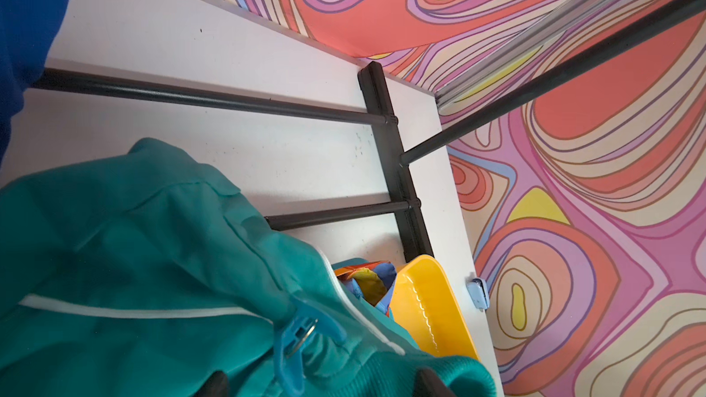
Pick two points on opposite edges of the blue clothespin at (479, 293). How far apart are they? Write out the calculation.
True span ≈ 6.5 cm
Edges: (473, 278), (486, 308)
Span in pixels = √((486 − 473)² + (308 − 278)²) = 33 px
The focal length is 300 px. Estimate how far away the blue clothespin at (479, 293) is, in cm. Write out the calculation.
Depth = focal length × true span / span in pixels = 300 × 6.5 / 33 = 59.1 cm
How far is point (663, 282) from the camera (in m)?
0.489
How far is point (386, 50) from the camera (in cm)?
64.0
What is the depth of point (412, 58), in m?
0.671
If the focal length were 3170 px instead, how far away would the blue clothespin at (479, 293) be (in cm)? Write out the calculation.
Depth = focal length × true span / span in pixels = 3170 × 6.5 / 33 = 624.4 cm
